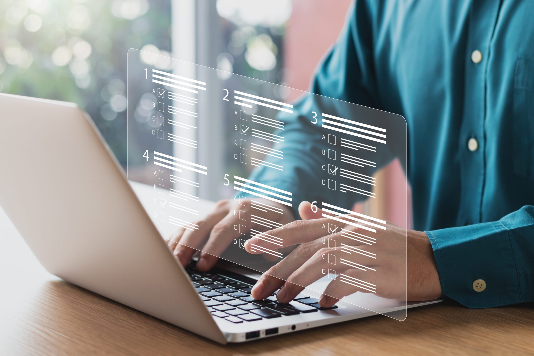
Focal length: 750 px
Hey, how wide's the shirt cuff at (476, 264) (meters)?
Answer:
0.083 m.
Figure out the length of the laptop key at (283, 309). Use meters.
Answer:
0.028 m.
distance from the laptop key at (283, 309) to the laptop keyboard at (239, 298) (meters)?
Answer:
0.051 m.
